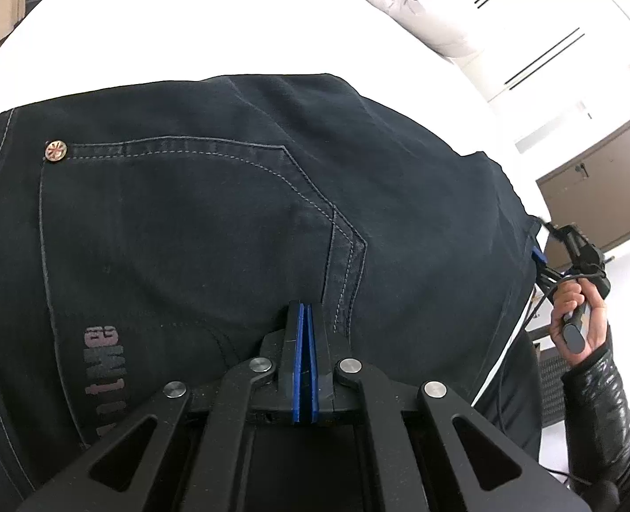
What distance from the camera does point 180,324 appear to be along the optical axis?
0.111m

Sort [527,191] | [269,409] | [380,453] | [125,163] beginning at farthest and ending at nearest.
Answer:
[527,191]
[125,163]
[269,409]
[380,453]

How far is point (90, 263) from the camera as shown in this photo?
90 mm

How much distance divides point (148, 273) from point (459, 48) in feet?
5.256

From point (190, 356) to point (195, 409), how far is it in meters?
0.046

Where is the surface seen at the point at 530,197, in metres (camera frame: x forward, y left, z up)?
(0.755, -0.791, 0.203)

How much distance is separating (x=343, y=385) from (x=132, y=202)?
0.405ft

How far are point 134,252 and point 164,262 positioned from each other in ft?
0.051

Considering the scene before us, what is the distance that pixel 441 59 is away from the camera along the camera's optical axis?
91.5 cm

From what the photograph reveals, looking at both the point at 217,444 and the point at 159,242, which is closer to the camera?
the point at 217,444

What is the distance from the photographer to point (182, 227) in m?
0.123

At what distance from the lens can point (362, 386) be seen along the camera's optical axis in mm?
75

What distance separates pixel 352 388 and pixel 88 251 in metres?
0.121

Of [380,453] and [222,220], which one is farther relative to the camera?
[222,220]

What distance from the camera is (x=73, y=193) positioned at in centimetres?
9.1

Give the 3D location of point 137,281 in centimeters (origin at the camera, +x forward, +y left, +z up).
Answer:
(10.3, 7.9, -1.2)

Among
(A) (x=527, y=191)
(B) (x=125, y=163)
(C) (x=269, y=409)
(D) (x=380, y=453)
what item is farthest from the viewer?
(A) (x=527, y=191)

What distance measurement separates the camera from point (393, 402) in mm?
67

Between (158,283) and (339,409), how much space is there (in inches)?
3.63

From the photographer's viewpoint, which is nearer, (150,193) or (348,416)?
(348,416)

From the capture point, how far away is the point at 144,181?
0.385ft

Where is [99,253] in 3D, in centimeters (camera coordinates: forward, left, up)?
(9.4, 9.6, 0.0)

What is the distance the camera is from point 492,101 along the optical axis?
197.3cm
